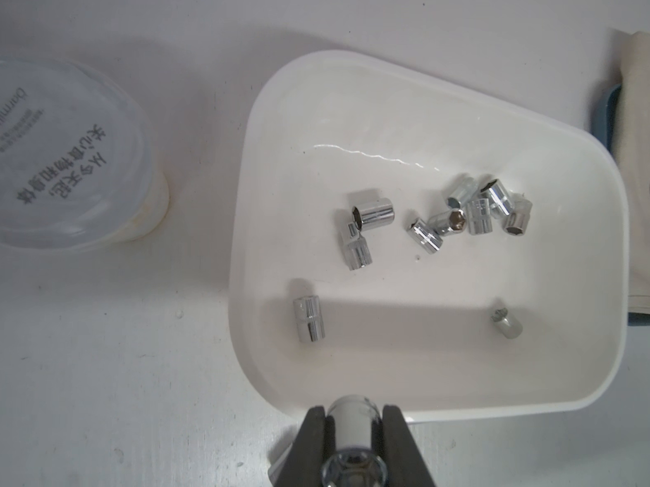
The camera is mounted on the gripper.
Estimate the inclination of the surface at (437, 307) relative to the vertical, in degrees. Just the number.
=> 89
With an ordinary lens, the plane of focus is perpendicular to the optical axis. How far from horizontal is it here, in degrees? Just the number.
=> 15
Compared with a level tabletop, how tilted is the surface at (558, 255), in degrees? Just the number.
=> 84
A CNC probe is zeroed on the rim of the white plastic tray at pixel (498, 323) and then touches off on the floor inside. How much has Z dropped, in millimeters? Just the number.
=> 66
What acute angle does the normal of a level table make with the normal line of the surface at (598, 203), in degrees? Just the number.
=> 86
